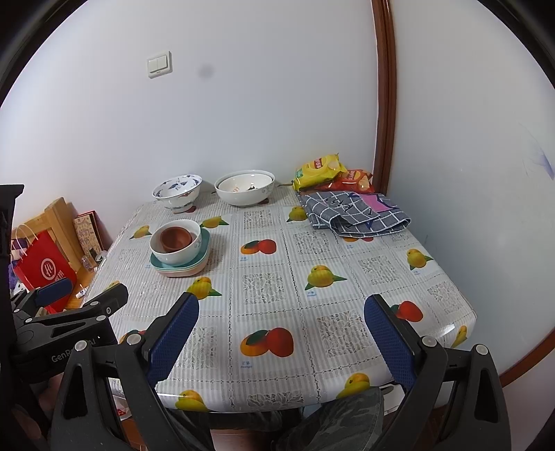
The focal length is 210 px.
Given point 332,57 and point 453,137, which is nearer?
point 453,137

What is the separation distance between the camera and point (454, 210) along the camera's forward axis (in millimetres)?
456

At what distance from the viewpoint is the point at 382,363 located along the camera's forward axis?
260 mm

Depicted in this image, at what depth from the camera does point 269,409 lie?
0.758 ft

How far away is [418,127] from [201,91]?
728 millimetres

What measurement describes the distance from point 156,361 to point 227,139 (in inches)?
28.98

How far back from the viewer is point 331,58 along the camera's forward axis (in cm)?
54.0

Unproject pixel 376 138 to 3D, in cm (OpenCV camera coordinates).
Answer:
(37.9, -39.4, 73.6)

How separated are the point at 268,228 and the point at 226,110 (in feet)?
1.425

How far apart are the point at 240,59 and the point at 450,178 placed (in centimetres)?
74.6

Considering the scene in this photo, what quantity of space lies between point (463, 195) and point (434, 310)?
12.97 inches

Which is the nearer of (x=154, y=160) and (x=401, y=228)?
(x=401, y=228)

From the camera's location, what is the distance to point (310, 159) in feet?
2.495

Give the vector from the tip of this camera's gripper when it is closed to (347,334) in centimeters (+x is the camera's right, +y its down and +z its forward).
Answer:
(10.6, 12.3, 18.2)

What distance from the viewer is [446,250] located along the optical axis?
1.649ft

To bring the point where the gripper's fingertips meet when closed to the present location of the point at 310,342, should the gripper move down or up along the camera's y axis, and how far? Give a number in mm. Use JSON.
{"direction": "down", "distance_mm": 130}

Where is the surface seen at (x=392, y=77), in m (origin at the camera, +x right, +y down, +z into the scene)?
(0.400, -0.576, 0.539)

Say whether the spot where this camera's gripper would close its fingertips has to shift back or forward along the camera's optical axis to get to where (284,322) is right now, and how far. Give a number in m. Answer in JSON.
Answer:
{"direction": "forward", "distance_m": 0.207}

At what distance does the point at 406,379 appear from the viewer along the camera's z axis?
0.201ft

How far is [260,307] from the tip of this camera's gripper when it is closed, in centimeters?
25.0

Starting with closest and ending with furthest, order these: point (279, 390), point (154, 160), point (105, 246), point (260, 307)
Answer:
point (279, 390), point (260, 307), point (154, 160), point (105, 246)

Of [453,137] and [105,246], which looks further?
[105,246]

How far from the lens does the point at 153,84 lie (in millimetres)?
496

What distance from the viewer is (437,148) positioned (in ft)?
1.544

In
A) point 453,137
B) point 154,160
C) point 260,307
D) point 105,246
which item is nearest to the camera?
point 260,307

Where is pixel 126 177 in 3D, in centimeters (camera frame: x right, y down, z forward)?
(-62.0, -23.6, 66.5)

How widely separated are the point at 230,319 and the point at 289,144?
2.017ft
